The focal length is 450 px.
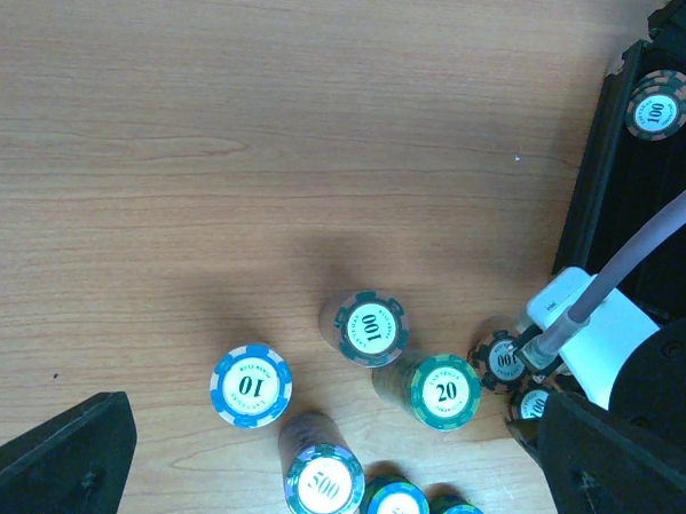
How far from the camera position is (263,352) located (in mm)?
222

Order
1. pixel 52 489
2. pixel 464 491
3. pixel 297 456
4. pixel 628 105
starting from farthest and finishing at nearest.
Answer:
pixel 628 105, pixel 464 491, pixel 297 456, pixel 52 489

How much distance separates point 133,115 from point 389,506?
298 mm

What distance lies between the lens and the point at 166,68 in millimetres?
298

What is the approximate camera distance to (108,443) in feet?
0.275

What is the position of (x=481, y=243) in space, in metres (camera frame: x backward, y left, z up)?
(-0.325, -0.100, 0.010)

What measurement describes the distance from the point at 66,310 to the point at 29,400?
5.5cm

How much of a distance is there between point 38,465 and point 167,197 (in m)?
0.243

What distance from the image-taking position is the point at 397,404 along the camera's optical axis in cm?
25.9

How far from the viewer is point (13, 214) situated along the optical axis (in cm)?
26.9

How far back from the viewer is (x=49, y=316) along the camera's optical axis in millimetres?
265

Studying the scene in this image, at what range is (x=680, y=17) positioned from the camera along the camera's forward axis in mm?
321

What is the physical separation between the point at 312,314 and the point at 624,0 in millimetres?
367

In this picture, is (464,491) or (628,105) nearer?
(464,491)

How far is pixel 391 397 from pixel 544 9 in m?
0.325

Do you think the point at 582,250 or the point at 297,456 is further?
the point at 582,250

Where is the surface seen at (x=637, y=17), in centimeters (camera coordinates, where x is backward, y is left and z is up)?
(-37.5, -24.5, 20.0)

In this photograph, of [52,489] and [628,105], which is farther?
[628,105]

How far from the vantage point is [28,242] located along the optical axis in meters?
0.268

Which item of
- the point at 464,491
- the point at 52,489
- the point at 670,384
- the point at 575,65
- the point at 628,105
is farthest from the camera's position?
the point at 575,65

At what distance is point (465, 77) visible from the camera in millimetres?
339

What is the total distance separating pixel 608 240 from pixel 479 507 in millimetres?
211

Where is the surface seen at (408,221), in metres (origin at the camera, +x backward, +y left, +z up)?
(-0.316, -0.046, 0.025)
